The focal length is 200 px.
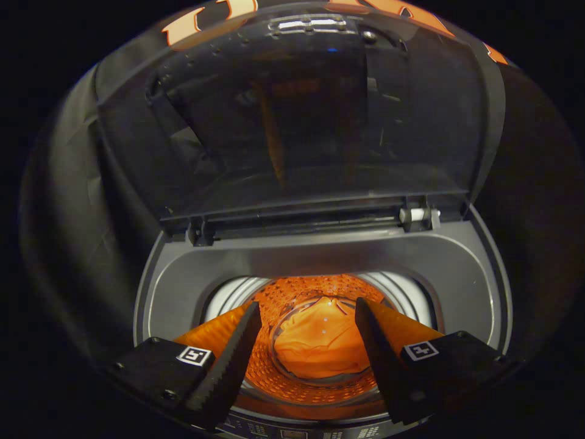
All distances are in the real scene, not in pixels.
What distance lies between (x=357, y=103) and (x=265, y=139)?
0.249 ft

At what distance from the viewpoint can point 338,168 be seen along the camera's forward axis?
0.507 feet

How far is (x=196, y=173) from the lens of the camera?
17.2 centimetres

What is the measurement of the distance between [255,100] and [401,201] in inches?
6.05

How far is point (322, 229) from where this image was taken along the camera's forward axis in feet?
0.597

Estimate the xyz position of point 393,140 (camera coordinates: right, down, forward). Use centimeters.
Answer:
(7.6, -7.1, 12.8)

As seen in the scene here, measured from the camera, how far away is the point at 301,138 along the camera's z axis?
141mm

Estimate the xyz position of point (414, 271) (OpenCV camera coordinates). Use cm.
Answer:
(12.5, 6.1, 17.2)

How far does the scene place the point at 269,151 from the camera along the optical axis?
0.152 m

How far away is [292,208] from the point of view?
18.5cm

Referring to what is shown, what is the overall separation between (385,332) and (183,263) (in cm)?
21.8

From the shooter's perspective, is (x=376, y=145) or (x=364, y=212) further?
(x=364, y=212)

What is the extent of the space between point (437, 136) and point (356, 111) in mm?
71

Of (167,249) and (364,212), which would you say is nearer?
(364,212)

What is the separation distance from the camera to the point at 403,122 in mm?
116

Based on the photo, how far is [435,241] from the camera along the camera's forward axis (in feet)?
0.481

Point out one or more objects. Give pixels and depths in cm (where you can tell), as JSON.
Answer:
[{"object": "washing machine", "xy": [478, 280]}, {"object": "drum", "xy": [325, 284]}, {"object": "orange cloth", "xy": [319, 347]}, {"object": "lid", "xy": [301, 122], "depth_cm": 13.1}, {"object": "grey top deck", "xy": [179, 286]}]

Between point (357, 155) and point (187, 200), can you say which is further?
point (187, 200)
